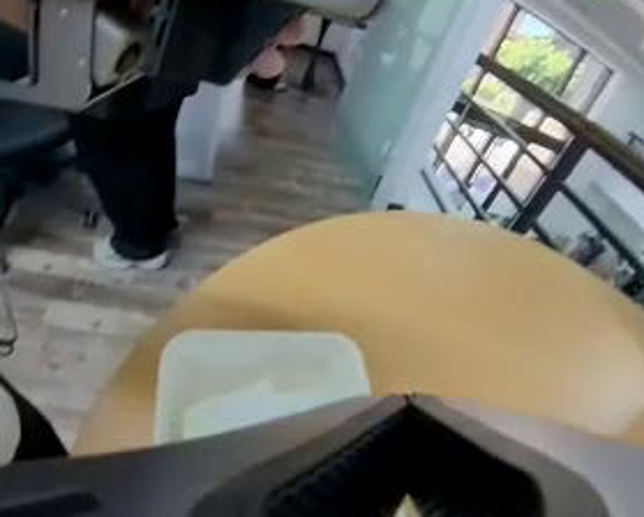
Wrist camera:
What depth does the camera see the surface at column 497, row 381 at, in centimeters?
33.8

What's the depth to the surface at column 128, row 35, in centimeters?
12.0

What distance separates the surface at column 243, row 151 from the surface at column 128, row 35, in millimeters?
1837

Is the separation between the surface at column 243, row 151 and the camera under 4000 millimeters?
Yep

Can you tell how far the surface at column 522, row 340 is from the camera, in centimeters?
39.2

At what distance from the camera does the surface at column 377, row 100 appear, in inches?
71.7

